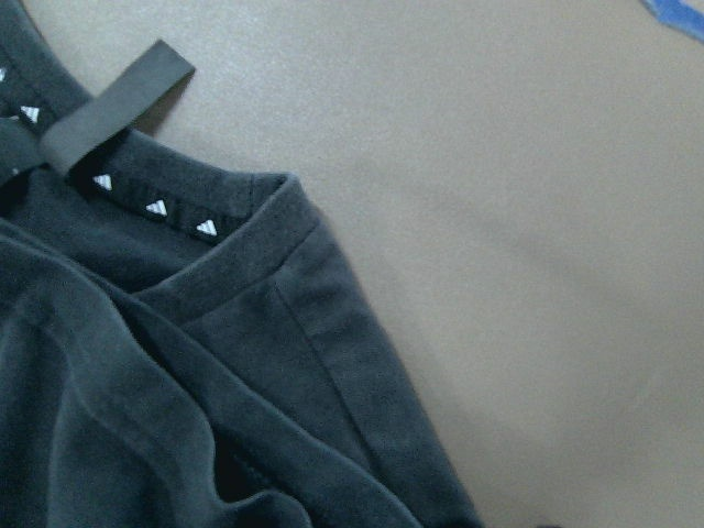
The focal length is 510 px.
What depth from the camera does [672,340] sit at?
142mm

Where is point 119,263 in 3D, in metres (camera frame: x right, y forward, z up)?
(-0.072, 0.156, 0.000)

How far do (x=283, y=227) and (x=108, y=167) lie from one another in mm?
64

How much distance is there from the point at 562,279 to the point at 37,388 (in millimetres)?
158

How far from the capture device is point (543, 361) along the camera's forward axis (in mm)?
145

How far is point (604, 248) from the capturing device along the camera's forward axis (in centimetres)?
14.8

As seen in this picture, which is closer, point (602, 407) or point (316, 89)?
point (602, 407)

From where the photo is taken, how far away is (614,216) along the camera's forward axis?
0.149 metres

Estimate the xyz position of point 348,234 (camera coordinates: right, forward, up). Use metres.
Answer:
(-0.002, 0.157, 0.009)

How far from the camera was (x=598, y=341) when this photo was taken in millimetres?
144

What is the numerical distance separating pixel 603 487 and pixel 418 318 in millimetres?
68

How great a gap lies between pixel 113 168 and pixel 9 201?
0.128ft

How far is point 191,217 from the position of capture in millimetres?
159

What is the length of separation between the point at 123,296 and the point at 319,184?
68 mm

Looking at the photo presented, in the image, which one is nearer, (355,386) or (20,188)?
(355,386)

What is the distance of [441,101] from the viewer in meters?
0.160

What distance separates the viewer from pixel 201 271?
5.83 inches

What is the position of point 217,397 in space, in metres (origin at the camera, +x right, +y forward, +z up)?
(-0.039, 0.145, -0.039)

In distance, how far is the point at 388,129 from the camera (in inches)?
6.31

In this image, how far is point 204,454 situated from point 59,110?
0.402 ft
